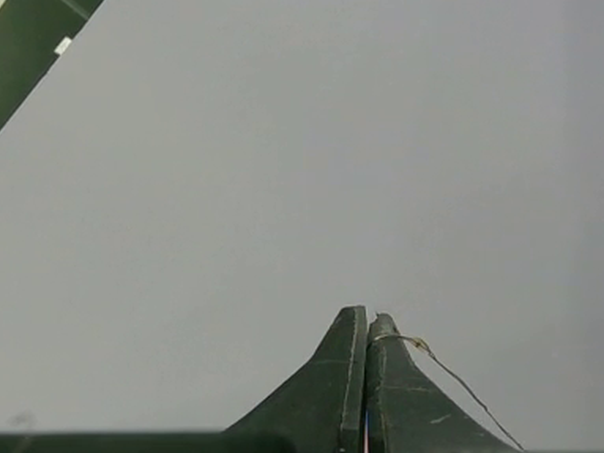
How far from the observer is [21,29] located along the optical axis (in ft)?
8.33

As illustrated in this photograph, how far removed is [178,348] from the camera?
603 mm

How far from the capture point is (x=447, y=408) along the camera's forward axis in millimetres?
87

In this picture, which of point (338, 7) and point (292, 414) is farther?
point (338, 7)

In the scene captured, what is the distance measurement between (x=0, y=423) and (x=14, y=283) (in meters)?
0.14

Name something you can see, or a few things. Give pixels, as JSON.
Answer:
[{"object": "thin gold thread", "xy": [421, 344]}]

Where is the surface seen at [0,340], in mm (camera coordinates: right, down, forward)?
(-283, 108, 603)

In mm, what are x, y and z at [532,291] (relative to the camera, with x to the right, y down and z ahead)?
(231, 65, 596)

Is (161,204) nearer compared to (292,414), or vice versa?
(292,414)

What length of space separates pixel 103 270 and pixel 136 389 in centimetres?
11.9

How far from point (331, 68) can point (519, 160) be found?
200mm

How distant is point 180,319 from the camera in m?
0.60

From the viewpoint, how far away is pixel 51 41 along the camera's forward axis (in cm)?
274.8

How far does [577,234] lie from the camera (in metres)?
0.59

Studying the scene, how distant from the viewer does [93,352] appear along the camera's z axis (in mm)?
604

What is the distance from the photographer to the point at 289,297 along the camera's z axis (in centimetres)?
59.7

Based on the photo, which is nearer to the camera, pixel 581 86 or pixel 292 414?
pixel 292 414

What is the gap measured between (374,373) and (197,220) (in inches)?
19.84
